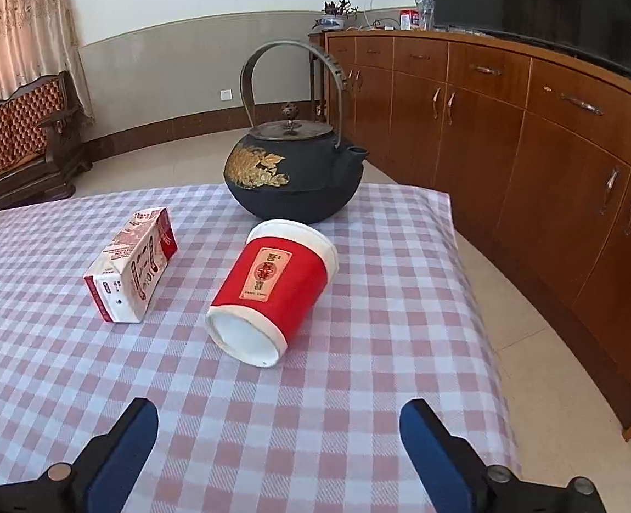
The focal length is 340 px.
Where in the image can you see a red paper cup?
[272,292]

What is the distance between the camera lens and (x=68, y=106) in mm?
1797

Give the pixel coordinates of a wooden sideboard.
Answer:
(576,140)

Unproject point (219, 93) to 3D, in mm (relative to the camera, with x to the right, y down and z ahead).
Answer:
(-697, -1291, 2327)

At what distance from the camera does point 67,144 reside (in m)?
1.734

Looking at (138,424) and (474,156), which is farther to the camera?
(474,156)

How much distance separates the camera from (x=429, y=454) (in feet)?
0.266

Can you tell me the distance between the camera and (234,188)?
331 mm

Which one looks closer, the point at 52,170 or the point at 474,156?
the point at 474,156

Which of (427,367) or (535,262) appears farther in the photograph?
(535,262)

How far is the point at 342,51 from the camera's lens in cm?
175.1

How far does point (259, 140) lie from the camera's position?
316 mm

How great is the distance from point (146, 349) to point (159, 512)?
123 mm

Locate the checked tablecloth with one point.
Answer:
(274, 452)

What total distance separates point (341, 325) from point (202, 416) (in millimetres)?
117

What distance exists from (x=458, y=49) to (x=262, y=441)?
1301mm

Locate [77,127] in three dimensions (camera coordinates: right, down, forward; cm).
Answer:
(-170.1, -105.2, 191.3)

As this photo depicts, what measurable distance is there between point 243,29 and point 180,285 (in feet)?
8.361

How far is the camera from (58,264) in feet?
1.042

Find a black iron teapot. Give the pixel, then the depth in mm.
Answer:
[293, 173], 301 mm

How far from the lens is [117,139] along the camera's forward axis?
2.212 metres
